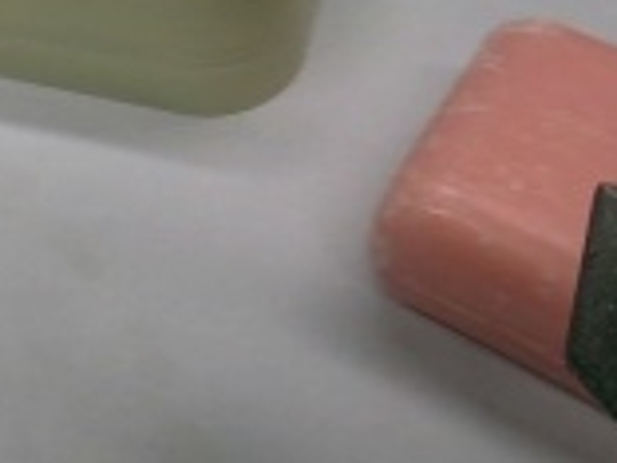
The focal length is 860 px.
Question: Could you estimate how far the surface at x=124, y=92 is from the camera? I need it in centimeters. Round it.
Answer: It's about 17 centimeters away.

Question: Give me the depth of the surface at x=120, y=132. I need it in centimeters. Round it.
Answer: Depth: 17 centimeters.

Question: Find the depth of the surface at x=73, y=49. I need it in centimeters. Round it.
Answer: It's about 16 centimeters away.

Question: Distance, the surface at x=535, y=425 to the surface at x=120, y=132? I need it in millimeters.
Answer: Close to 92 millimeters.

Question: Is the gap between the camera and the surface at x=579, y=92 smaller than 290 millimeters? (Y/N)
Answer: Y

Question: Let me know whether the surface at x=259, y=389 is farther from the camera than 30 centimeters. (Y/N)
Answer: N

